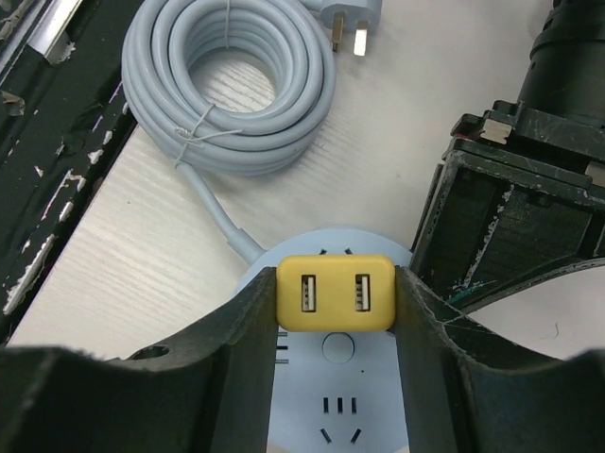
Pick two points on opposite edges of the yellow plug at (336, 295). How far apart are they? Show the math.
True size ≈ 2.5 cm
Endpoints: (336, 255), (336, 330)
Size in pixels = 330 - 255 = 75 px
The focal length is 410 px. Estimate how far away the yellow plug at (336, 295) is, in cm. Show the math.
Depth = focal length × true size / size in pixels = 410 × 2.5 / 75 = 13.7 cm
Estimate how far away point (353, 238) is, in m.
0.19
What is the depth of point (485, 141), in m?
0.15
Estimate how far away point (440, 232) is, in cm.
16.2
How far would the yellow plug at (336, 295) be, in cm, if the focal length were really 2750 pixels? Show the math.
Depth = focal length × true size / size in pixels = 2750 × 2.5 / 75 = 91.7 cm
